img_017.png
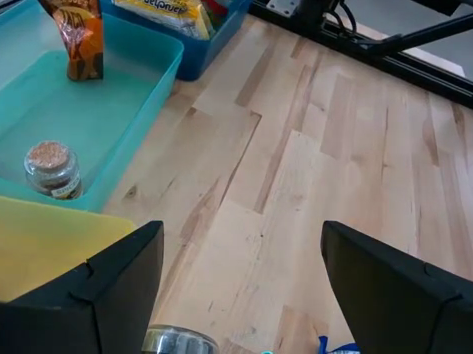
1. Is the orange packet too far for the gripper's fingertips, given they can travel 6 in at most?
Yes.
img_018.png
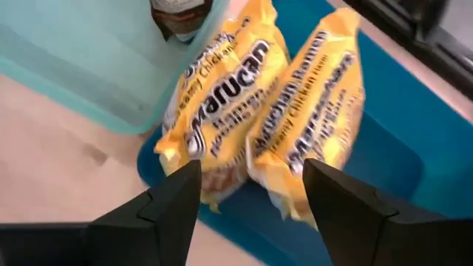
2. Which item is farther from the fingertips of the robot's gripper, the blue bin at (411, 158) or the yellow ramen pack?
blue bin
